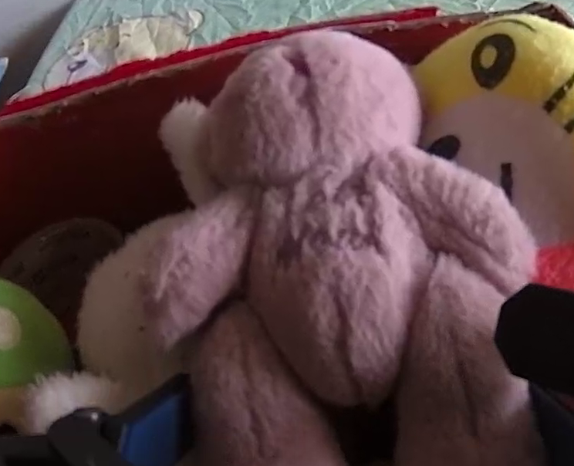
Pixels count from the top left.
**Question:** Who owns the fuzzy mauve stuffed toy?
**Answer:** The photo can't tell me who owns it.

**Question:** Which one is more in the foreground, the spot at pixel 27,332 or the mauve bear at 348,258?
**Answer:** the mauve bear at 348,258

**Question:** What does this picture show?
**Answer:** A fuzzy mauve stuffed toy lies among other plush toys in a red box, with dark gripper parts at the edges of the view.

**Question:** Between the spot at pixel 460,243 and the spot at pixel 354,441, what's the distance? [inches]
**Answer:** roughly 2.2 in

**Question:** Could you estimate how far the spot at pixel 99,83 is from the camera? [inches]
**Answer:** roughly 8.6 in

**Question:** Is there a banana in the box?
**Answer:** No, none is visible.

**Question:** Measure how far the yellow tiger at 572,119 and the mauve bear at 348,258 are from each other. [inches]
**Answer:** roughly 2.9 in

